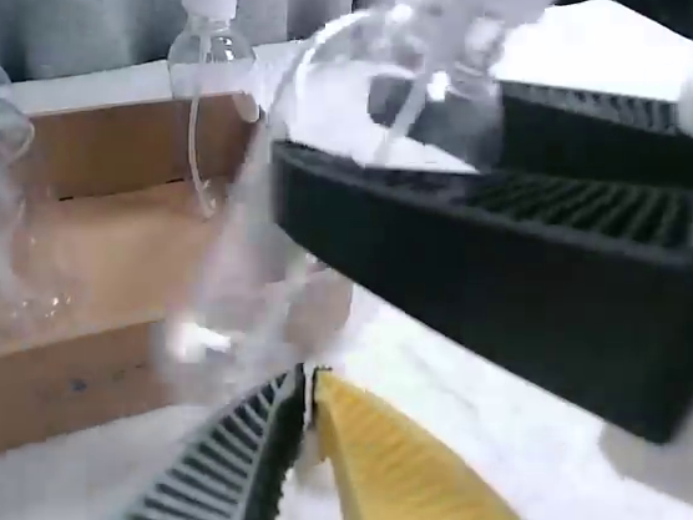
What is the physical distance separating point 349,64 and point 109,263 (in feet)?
0.746

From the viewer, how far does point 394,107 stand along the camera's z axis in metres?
0.105

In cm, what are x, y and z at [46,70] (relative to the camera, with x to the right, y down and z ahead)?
(-23.0, -14.5, 43.6)

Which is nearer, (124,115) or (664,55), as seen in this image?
(124,115)

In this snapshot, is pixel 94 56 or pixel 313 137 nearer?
pixel 313 137

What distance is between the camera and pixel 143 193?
0.329 m

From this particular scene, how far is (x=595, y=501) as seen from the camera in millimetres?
217

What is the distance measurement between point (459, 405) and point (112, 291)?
0.575 ft

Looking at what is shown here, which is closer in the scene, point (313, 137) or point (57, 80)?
point (313, 137)

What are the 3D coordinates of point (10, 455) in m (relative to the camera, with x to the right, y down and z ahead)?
(-0.126, 0.074, 0.211)

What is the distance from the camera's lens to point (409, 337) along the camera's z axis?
0.890ft

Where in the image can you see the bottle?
(322, 151)

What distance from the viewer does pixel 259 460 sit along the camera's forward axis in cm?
9.6

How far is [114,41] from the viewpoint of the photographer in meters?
0.452

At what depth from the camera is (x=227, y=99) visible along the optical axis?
30.9cm

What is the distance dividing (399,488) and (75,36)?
457 millimetres

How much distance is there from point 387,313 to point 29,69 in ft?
1.138

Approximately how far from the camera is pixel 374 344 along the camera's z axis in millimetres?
267
